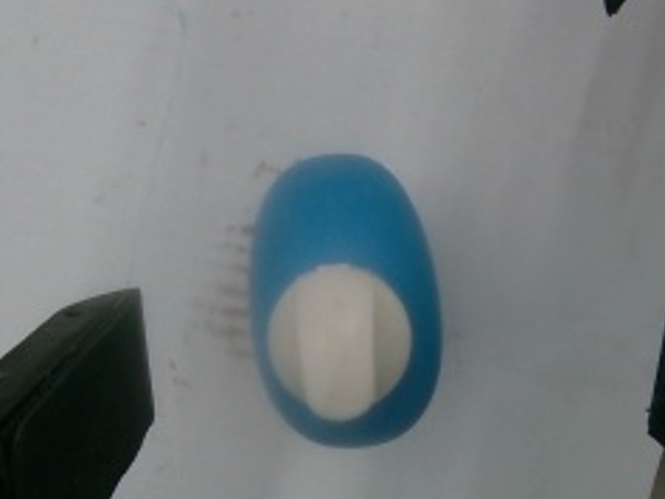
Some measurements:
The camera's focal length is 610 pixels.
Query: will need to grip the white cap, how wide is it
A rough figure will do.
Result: Close to 0.03 metres.
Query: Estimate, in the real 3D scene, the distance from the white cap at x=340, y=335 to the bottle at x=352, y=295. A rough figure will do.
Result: Close to 0.01 metres.
